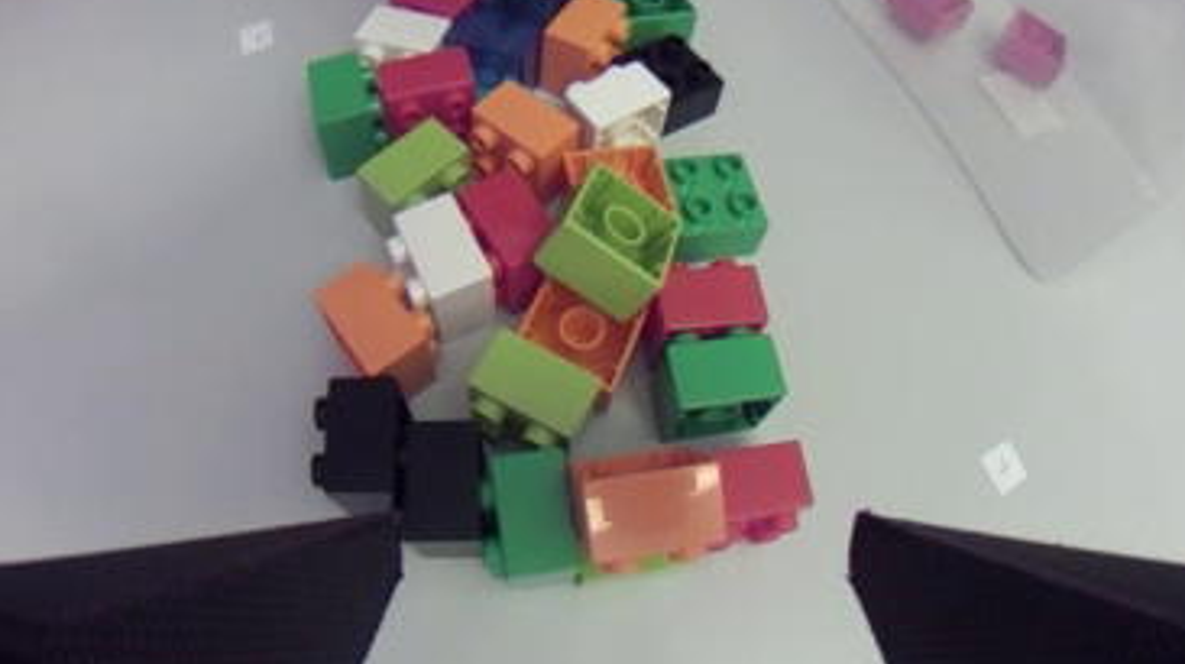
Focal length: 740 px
In a Ken Burns effect going from the orange brick at <380, 328> to the magenta brick at <927, 4>, does the view drift left or right? Answer: right
In a horizontally flipped copy of this image, which side of the magenta brick at <927, 4> would the green brick at <603, 254> be on, left or right? Answer: right
If the robot pushed the green brick at <603, 254> sideways toward the orange brick at <380, 328>, would it push to the right or left, as seen by the camera? Answer: left
